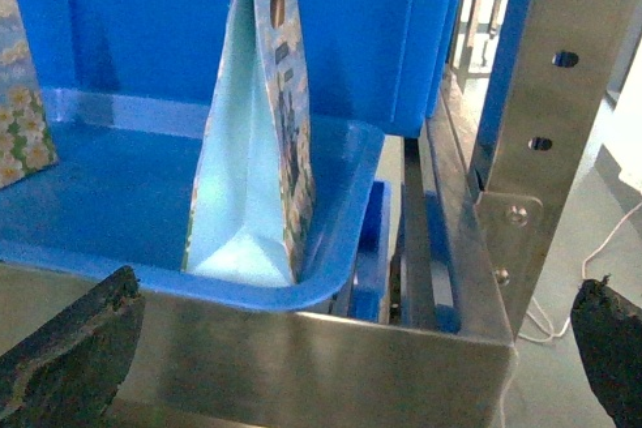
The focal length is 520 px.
**Question:** Robot, how far are your fingertips from the steel upright post at (563, 78)?
a: 0.22 m
b: 0.41 m
c: 0.12 m
d: 0.06 m
**Answer:** a: 0.22 m

